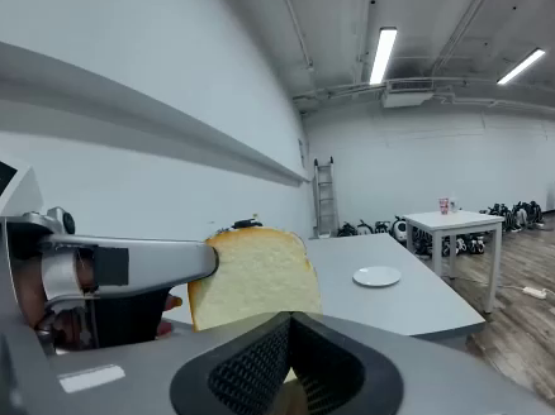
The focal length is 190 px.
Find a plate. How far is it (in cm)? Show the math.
Pixel: (378, 278)
Endpoints: (352, 277), (401, 277)
Size in the image = 401 − 352 = 49 px
Physical size ≈ 15.4 cm
Depth = focal length × physical size ÷ size in the image = 190 × 15.4 ÷ 49 = 59.7 cm
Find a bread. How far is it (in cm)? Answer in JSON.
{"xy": [252, 278], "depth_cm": 11.4}
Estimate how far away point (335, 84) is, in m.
3.155
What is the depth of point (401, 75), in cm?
293.1
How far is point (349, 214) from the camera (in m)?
3.887
